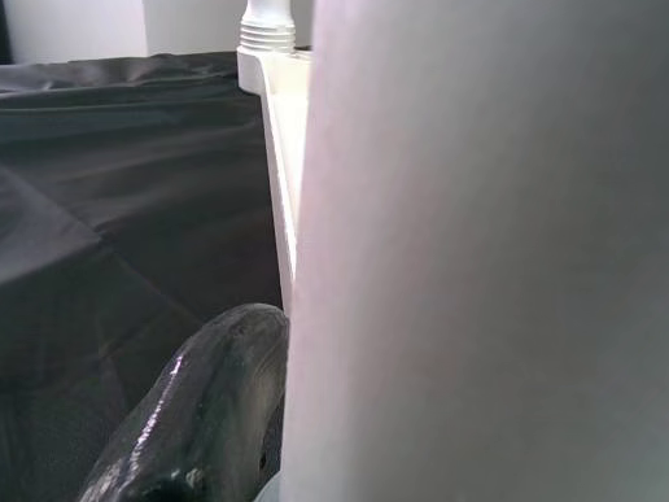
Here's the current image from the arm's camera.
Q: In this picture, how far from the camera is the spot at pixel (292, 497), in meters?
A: 0.06
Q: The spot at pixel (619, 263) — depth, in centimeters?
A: 4
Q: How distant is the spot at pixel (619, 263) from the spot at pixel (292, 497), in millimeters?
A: 45
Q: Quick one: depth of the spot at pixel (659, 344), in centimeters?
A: 5
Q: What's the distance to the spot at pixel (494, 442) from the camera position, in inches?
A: 2
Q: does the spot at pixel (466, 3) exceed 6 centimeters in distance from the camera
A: No
